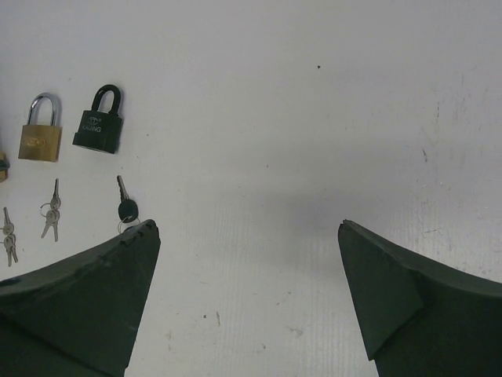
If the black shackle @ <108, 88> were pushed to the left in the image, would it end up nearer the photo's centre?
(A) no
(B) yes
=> A
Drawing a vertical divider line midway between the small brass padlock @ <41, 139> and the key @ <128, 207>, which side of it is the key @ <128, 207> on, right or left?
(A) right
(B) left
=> A
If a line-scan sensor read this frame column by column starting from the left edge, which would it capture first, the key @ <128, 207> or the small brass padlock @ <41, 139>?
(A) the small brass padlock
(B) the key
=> A
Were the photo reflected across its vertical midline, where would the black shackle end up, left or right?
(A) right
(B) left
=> A
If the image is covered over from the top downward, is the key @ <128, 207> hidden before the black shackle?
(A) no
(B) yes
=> A
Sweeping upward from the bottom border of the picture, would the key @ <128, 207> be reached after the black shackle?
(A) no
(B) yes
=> A
